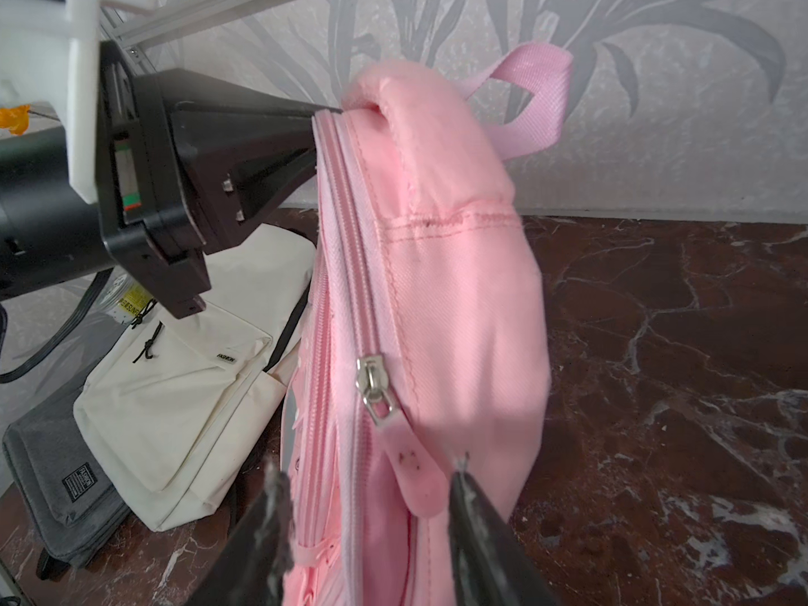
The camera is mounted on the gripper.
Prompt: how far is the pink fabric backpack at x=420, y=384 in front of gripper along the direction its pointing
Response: ~32 millimeters.

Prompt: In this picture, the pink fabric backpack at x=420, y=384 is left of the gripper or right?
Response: Right.

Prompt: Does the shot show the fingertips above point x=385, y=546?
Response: Yes.

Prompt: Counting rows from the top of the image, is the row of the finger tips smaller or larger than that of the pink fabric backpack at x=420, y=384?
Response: Larger.

